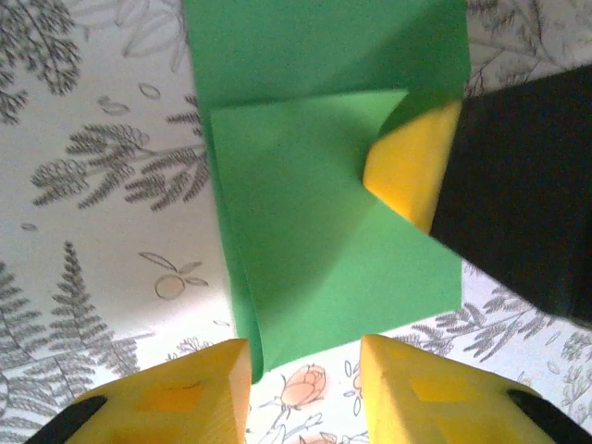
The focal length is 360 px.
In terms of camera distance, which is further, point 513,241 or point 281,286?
point 281,286

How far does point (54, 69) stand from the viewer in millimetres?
91

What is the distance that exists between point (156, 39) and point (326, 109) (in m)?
0.054

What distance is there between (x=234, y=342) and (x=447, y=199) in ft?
0.208

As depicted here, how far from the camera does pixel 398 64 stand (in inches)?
4.89

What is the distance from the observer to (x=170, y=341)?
4.58 inches

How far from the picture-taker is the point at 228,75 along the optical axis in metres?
0.106

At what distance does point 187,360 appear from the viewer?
0.078m

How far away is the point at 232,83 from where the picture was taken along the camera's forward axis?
10.7 centimetres

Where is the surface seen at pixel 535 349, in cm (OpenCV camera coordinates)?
(12.1, 6.5, 18.3)

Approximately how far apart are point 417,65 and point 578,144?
0.219 feet

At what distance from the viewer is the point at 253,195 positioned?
115mm

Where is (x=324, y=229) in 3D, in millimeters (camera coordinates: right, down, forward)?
(9, 3, 126)

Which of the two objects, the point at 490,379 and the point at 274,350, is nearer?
the point at 490,379

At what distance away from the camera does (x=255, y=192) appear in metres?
0.115

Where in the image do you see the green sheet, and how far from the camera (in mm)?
[305,258], 126 mm

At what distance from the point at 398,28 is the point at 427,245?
81 millimetres

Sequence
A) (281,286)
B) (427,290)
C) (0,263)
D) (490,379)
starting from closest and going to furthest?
(490,379)
(0,263)
(281,286)
(427,290)
